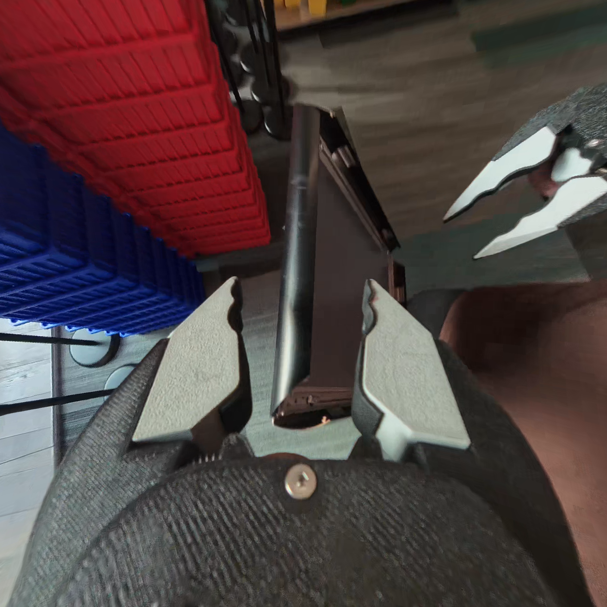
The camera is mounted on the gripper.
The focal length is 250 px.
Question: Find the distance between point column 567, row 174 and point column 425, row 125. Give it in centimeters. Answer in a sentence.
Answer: The segment joining point column 567, row 174 and point column 425, row 125 has a length of 164.2 centimetres.

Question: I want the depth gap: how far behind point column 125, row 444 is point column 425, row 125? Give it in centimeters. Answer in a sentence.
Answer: Along the viewing axis, point column 425, row 125 lies beyond point column 125, row 444 by 144.4 centimetres.

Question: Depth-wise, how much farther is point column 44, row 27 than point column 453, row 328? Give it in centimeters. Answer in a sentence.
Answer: The depth of point column 44, row 27 exceeds that of point column 453, row 328 by 10.8 centimetres.

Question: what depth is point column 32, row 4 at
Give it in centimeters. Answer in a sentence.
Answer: Relative to the camera, point column 32, row 4 sits at a depth of 41.4 centimetres.

